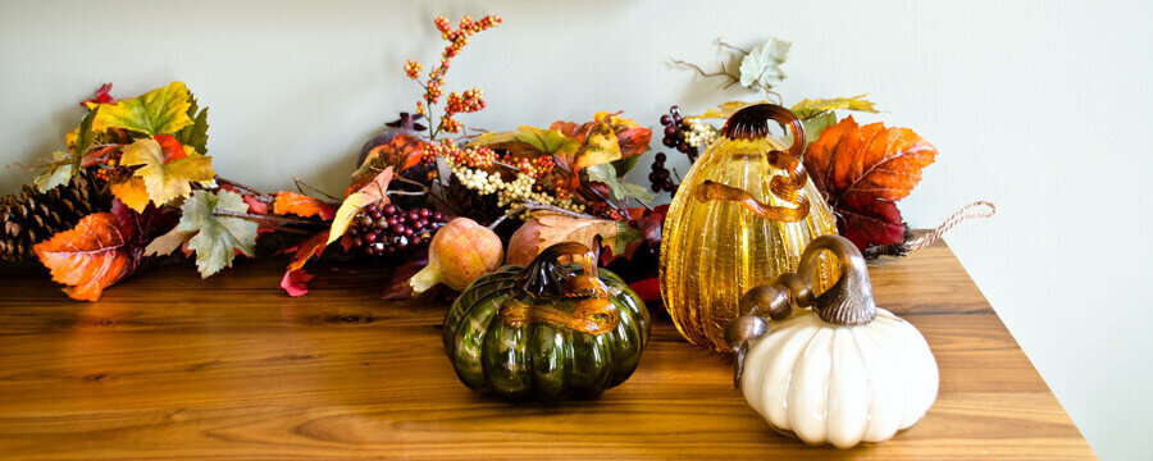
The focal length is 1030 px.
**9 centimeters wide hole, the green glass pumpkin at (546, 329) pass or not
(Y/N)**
N.

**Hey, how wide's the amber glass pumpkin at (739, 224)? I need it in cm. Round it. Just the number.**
15

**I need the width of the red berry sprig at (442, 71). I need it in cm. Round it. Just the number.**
8

